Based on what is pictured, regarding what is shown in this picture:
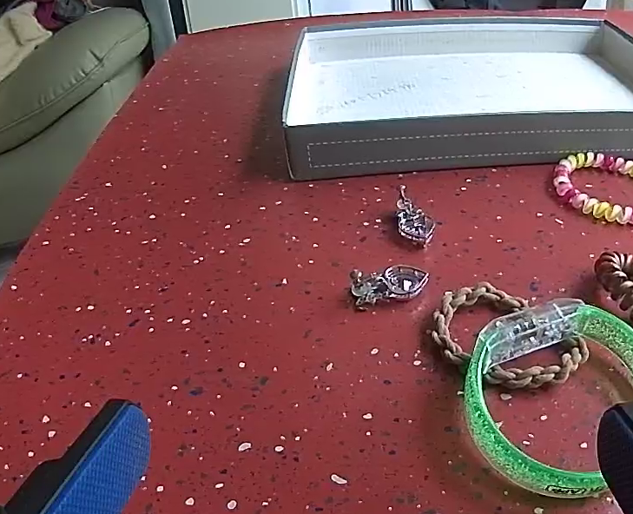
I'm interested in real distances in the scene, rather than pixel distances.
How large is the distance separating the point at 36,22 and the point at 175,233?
3.371 ft

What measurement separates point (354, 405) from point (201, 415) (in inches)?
2.30

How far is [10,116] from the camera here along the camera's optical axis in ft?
2.985

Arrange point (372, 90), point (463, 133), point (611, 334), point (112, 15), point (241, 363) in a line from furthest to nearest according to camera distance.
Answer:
point (112, 15) > point (372, 90) > point (463, 133) > point (241, 363) > point (611, 334)

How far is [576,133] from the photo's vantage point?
27.7cm

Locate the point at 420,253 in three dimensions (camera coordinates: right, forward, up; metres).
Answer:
(0.049, 0.248, 0.002)

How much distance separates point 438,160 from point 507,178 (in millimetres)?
41

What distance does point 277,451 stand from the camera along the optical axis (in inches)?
7.02

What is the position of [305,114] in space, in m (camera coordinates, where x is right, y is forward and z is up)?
(-0.009, 0.373, 0.101)

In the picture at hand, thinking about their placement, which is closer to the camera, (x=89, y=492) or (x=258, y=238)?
(x=89, y=492)

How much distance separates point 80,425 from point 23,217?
40.84 inches

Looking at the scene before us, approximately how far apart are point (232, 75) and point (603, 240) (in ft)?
1.190

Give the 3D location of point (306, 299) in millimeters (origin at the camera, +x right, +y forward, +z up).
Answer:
(-5, 235, -19)

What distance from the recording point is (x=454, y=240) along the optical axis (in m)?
0.253

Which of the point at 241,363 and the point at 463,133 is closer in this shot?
the point at 241,363

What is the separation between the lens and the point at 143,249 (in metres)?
0.283

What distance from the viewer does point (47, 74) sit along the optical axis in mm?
898

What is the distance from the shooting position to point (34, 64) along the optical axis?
91.5 centimetres

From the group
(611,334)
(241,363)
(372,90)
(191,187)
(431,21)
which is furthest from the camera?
(431,21)

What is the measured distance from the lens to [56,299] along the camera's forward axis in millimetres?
259

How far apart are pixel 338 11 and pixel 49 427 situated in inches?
56.53

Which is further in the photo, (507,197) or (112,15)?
(112,15)

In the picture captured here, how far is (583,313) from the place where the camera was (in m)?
0.179
